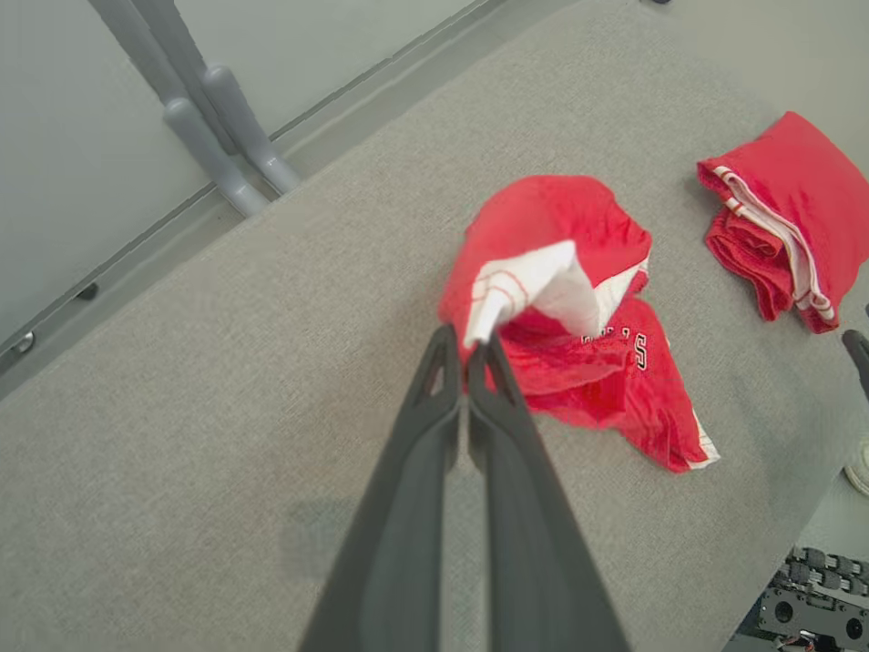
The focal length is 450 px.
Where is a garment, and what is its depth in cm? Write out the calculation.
Pixel: (804, 221)
Edge pixels: (736, 148), (847, 290)
Size in pixels = √((847 - 736)² + (290 - 148)²) = 180 px
True size ≈ 15.1 cm
Depth = focal length · true size / size in pixels = 450 · 15.1 / 180 = 37.8 cm
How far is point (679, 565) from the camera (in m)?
0.312
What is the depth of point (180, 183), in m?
0.595
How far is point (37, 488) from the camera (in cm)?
27.8
